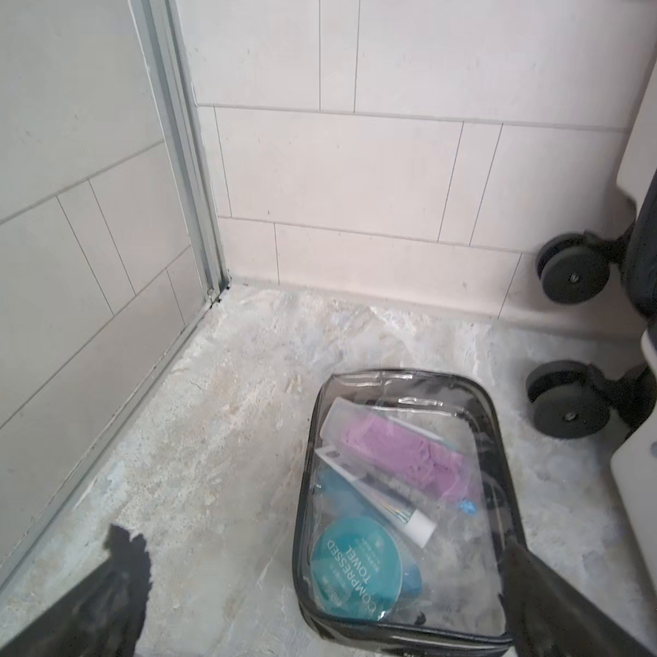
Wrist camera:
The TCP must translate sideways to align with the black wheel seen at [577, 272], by 0.251 metres right.
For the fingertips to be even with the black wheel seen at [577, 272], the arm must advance 0.289 metres.
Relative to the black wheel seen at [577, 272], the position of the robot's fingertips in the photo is lower.
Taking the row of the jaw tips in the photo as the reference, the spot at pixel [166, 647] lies below it.
